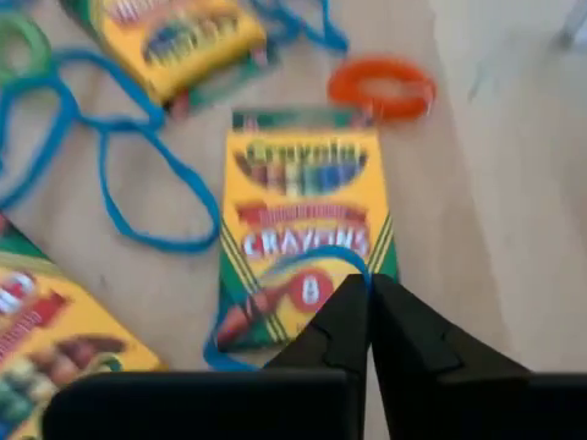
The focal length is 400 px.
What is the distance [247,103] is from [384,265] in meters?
0.114

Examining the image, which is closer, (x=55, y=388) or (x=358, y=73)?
(x=55, y=388)

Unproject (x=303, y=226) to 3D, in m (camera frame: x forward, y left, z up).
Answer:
(0.162, -0.005, -0.003)

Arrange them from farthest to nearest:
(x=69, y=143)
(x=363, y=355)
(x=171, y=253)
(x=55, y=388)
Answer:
(x=69, y=143) → (x=171, y=253) → (x=55, y=388) → (x=363, y=355)

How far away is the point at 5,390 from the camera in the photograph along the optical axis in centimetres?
13.3

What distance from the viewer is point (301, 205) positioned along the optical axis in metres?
0.167

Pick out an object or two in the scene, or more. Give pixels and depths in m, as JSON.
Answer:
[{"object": "crayon box", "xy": [300, 201], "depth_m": 0.168}]

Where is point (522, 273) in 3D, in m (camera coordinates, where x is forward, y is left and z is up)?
(0.164, -0.101, -0.023)

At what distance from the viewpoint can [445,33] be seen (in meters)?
0.241

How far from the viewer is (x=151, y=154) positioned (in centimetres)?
19.1

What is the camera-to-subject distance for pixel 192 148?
0.194 m

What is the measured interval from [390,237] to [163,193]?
102 millimetres

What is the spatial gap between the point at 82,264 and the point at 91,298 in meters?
0.022

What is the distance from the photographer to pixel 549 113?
210 mm

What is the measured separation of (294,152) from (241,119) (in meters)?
0.036

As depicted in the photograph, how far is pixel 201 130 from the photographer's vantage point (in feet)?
0.654

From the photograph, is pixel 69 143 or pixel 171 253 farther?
pixel 69 143

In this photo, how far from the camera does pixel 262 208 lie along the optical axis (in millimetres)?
166
